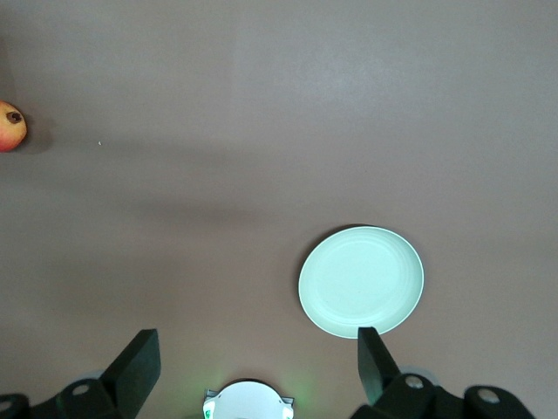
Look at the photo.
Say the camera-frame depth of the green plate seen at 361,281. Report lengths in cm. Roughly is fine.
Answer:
62
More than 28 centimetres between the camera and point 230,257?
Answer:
yes
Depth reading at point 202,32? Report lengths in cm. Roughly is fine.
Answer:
50
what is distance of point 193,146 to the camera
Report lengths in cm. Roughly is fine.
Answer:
55
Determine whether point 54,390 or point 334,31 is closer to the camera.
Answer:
point 334,31
